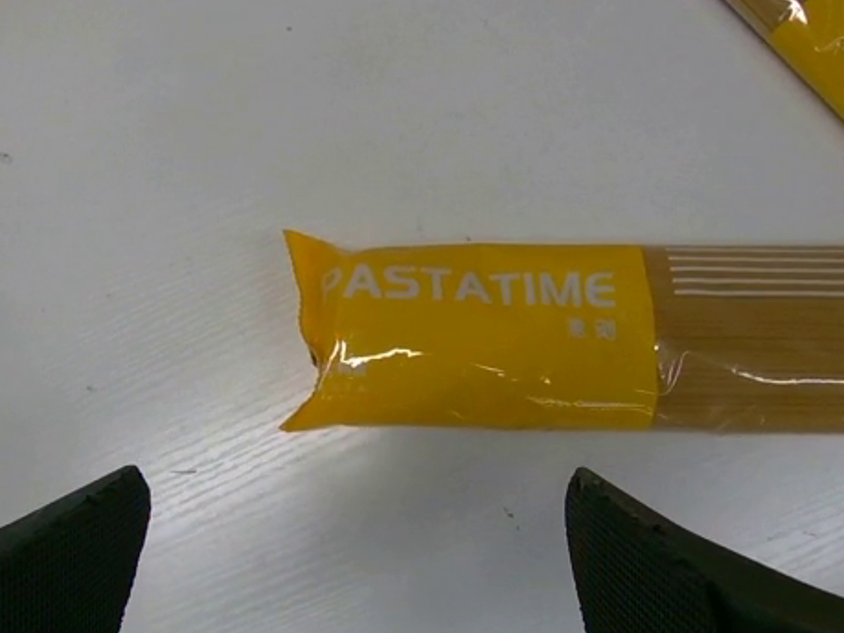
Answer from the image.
1. how far forward along the approach axis is the yellow packet near 741,337 relative to the finger tips
Use a full sentence.
The remaining forward travel before the fingers are even with the yellow packet near 741,337 is 0.130 meters.
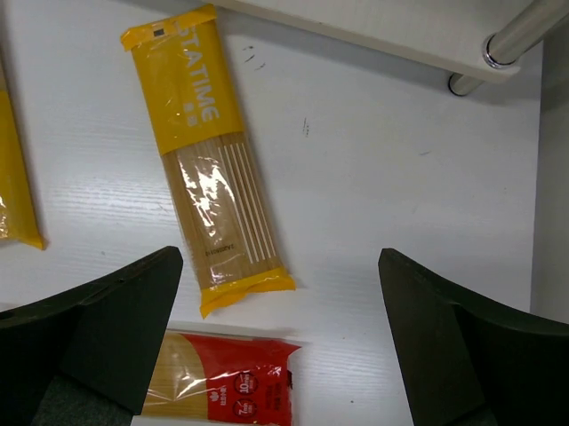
2. how far forward along the approach axis is the metal leg near 504,46 relative to the finger tips
Use a full sentence.
The remaining forward travel before the fingers are even with the metal leg near 504,46 is 0.182 meters.
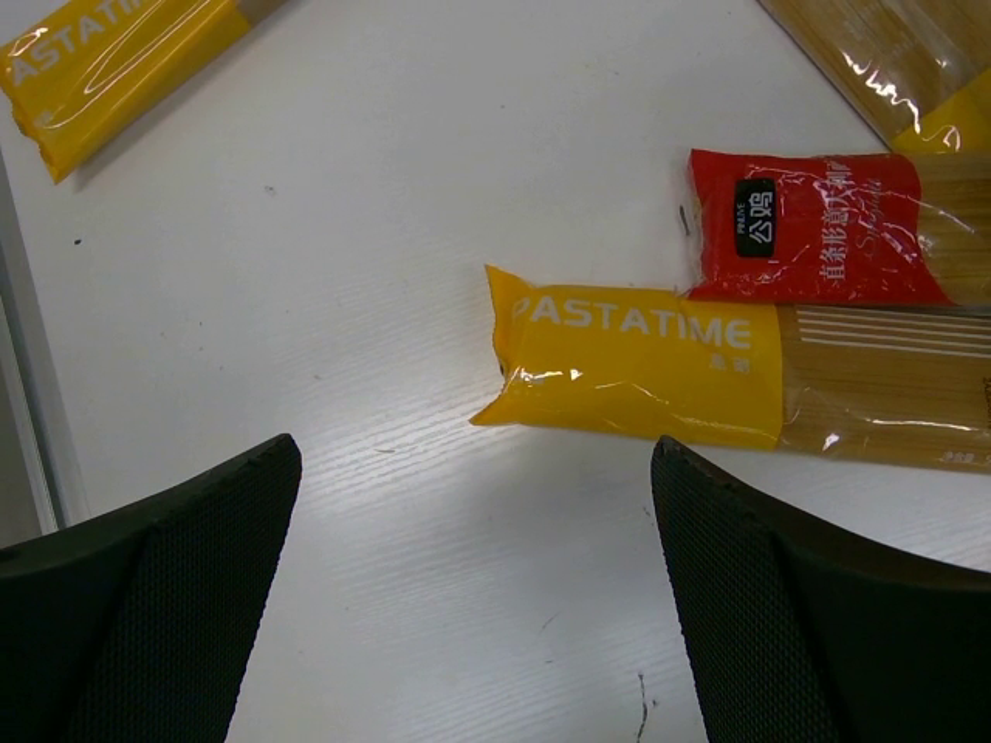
3. how far forward along the approach axis is the red-ended packet near 861,228 relative to the finger tips
Use a full sentence.
The remaining forward travel before the fingers are even with the red-ended packet near 861,228 is 0.168 meters.
